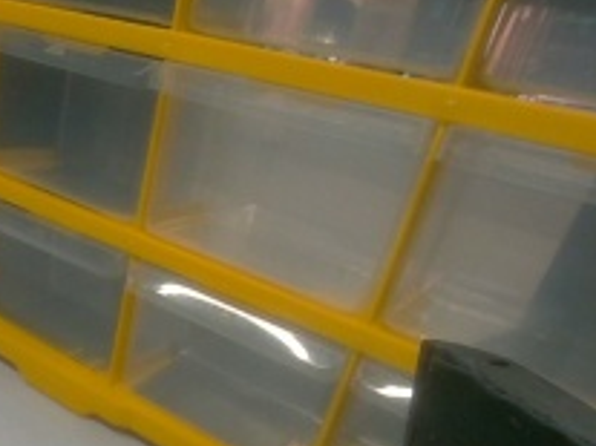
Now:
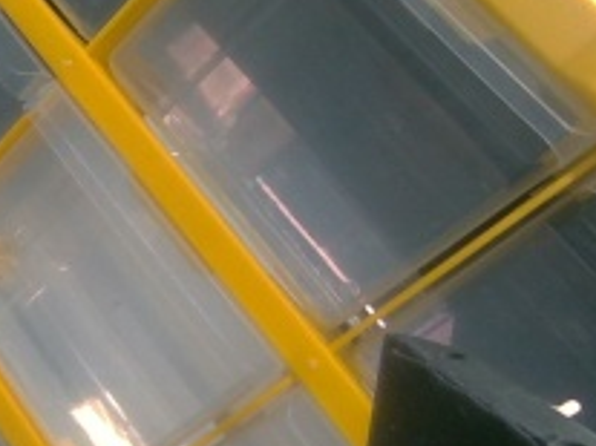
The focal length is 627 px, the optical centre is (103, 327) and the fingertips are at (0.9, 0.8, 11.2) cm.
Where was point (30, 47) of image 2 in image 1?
[137, 54]
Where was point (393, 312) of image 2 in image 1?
[488, 23]
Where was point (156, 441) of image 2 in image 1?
[381, 242]
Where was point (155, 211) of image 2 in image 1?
[280, 89]
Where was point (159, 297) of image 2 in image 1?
[319, 143]
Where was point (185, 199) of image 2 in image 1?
[296, 67]
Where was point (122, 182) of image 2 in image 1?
[244, 87]
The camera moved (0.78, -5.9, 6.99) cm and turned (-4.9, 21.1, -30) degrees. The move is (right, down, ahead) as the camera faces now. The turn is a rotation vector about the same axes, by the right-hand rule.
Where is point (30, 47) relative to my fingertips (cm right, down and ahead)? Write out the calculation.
Same point in image 1: (137, 54)
Lens distortion: small
Corrected for the turn = (137, 54) rotated by (4.9, -21.1, 30) degrees = (64, -16)
Shift in y = -16 - 47 = -63 px
Pixels from centre = -16 - 327 = -343 px
Depth = (focal length * move down - pixels from centre * move ahead) / shift = (627 * (-5.9) - (-343) * 6.99) / (-63) = (-3699.3 - (-2397.57)) / (-63) = -1301.73 / (-63) = 20.7 cm
Right of the camera = (x - centre x) * depth / focal length = (30 - 103) * 20.7 / 627 = -2.4 cm
Down from the camera = (y - centre y) * depth / focal length = (47 - 327) * 20.7 / 627 = -9.2 cm
From the fingertips = (right, down, depth) - fingertips = (-2.4, -9.2, 20.7) - (0.9, 0.8, 11.2) = (-3.3, -10.0, 9.5) cm
If I closed now, would that point be between the fingertips? no
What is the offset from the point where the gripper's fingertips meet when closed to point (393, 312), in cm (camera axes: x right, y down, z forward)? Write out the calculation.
Same point in image 1: (488, 23)
Lens distortion: small
Corrected for the turn = (488, 23) rotated by (4.9, -21.1, 30) degrees = (327, 164)
Shift in y = 164 - 312 = -148 px
Pixels from centre = 164 - 327 = -163 px
Depth = (focal length * move down - pixels from centre * move ahead) / shift = (627 * (-5.9) - (-163) * 6.99) / (-148) = (-3699.3 - (-1139.37)) / (-148) = -2559.93 / (-148) = 17.3 cm
Right of the camera = (x - centre x) * depth / focal length = (393 - 103) * 17.3 / 627 = 8.0 cm
Down from the camera = (y - centre y) * depth / focal length = (312 - 327) * 17.3 / 627 = -0.4 cm
From the fingertips = (right, down, depth) - fingertips = (8.0, -0.4, 17.3) - (0.9, 0.8, 11.2) = (7.1, -1.2, 6.1) cm
If I closed now, would that point be between the fingertips? no
